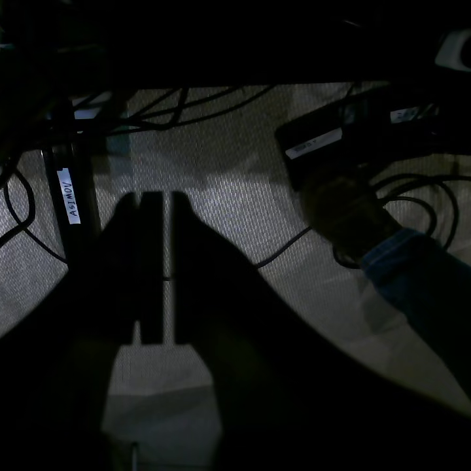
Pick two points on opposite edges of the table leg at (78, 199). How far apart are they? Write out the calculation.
True size ≈ 6.7 cm
Opposite edges: (53, 205), (95, 196)
Apparent size = √((95 - 53)² + (205 - 196)²) = 43 px
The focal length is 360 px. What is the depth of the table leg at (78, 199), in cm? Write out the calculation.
Depth = focal length · true size / apparent size = 360 · 6.7 / 43 = 56.1 cm
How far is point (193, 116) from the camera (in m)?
0.538
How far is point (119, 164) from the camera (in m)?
0.571
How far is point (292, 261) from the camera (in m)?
0.683
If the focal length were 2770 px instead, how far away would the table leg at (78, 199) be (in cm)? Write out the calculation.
Depth = focal length · true size / apparent size = 2770 · 6.7 / 43 = 431.6 cm
